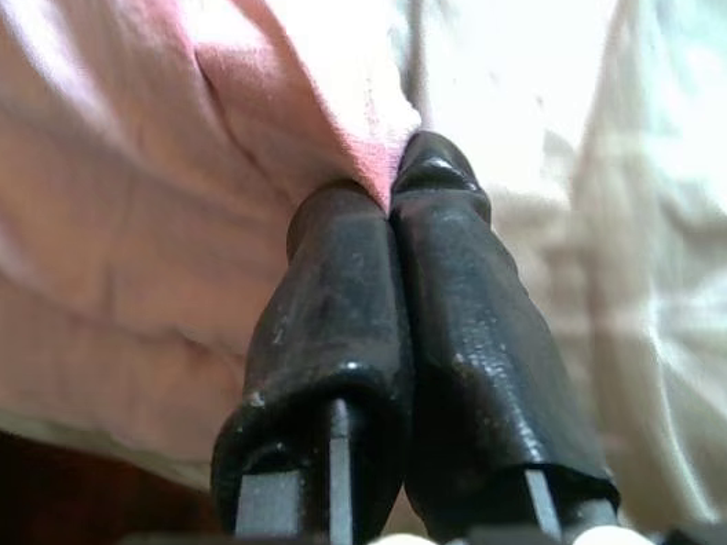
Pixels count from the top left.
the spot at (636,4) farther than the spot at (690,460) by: 2.9 cm
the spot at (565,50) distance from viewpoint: 17.0 cm
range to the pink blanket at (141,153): 9.7 cm
